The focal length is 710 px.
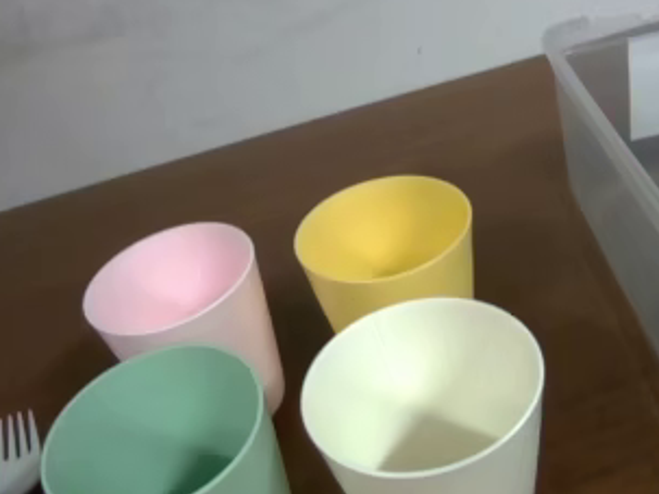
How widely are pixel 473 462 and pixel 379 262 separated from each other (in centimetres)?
16.1

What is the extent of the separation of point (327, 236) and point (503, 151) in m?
0.223

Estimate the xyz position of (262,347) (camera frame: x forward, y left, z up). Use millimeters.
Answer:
(322, 30, -46)

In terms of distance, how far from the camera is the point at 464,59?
2.001ft

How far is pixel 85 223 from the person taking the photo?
57.4cm

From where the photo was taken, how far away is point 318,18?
577mm

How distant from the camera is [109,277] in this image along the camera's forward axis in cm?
32.5

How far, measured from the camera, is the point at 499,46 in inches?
23.88

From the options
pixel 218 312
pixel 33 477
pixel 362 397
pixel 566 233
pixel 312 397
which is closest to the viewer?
pixel 312 397

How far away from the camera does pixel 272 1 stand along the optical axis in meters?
0.566

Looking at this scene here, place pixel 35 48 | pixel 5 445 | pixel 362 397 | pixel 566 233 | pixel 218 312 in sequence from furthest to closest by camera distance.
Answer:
pixel 35 48 → pixel 566 233 → pixel 5 445 → pixel 218 312 → pixel 362 397

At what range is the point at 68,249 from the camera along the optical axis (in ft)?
1.781

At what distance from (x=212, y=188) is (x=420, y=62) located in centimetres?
20.7

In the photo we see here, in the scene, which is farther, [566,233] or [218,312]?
[566,233]

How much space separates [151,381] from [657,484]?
0.198 metres

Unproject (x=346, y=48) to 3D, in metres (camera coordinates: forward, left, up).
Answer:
(0.592, -0.015, 0.162)

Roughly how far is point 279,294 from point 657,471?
9.21 inches

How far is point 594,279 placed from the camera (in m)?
0.363

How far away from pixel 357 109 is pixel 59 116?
9.61 inches

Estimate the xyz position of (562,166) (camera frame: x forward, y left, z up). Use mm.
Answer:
(462, -154, 53)

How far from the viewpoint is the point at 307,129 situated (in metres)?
0.614

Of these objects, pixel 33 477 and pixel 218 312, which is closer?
pixel 218 312

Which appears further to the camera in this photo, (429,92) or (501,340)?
(429,92)
